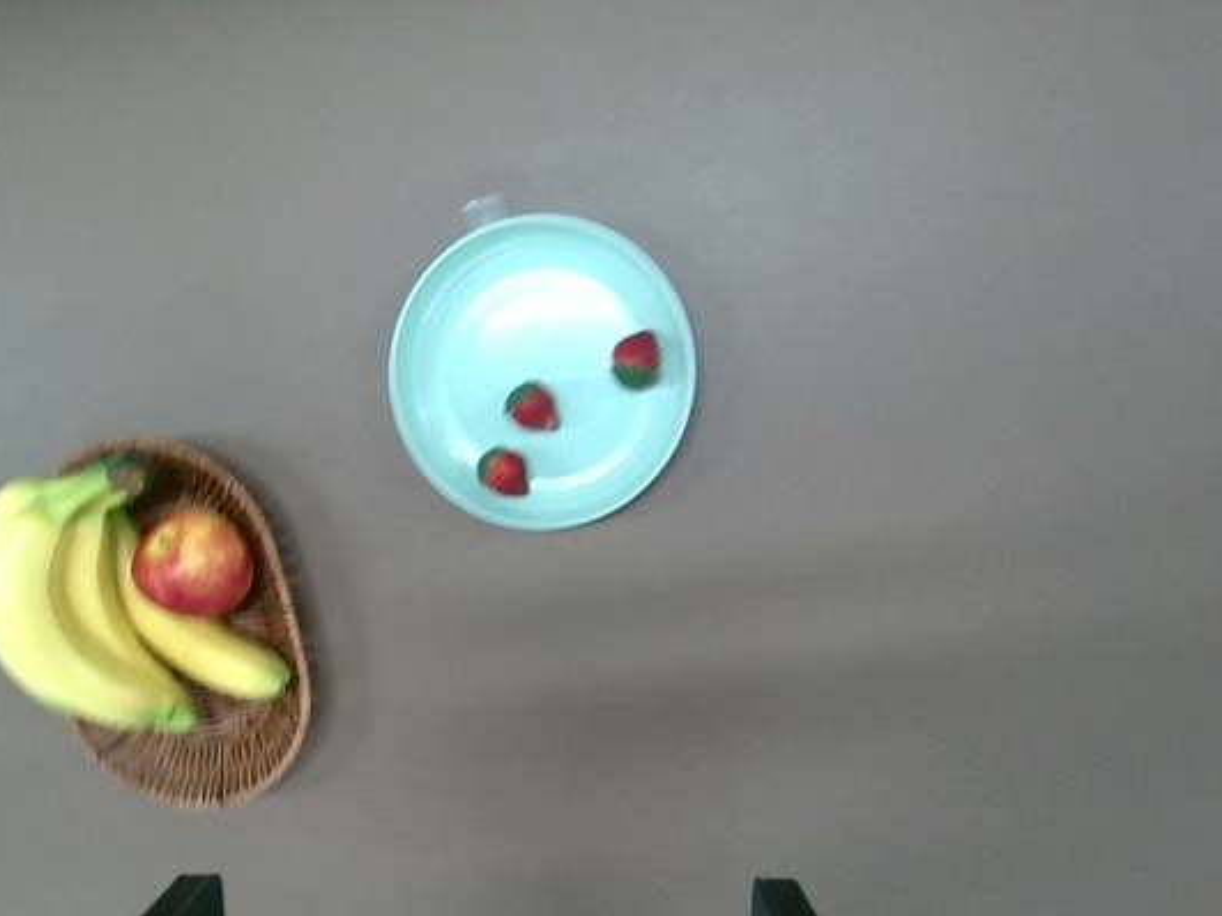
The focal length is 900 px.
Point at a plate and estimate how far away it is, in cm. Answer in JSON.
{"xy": [532, 298], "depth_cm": 57.7}
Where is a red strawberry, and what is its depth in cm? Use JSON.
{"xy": [528, 406], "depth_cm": 57.5}
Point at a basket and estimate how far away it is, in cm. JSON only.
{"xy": [242, 746], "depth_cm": 66.9}
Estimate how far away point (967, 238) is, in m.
0.534
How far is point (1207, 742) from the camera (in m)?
0.574
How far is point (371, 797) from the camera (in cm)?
67.8
